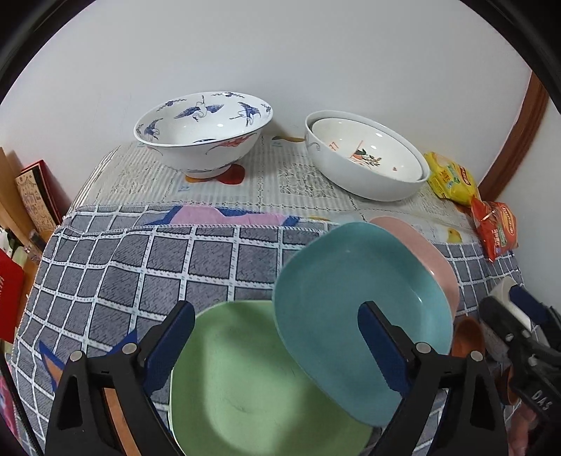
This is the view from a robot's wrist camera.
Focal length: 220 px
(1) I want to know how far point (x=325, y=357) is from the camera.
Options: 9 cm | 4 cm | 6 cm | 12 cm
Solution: 12 cm
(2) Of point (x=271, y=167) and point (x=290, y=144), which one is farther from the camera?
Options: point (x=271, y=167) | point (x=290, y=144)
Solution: point (x=290, y=144)
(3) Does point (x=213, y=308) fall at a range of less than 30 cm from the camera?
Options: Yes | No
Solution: Yes
